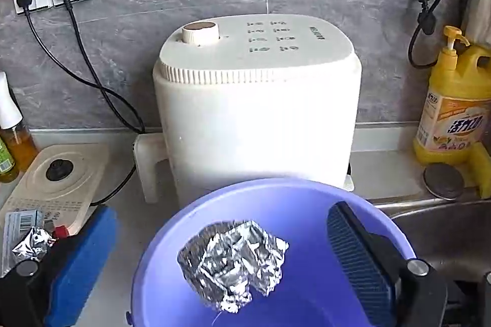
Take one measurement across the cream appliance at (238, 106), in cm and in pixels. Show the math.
Actual span: about 18.2 cm
Opposite edges: (160, 116), (359, 92)
Span in the image = sqrt((359 - 160)^2 + (116 - 92)^2) = 200 px
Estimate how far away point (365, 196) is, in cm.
43.1
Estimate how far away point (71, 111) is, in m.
0.56
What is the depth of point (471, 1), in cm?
33.4
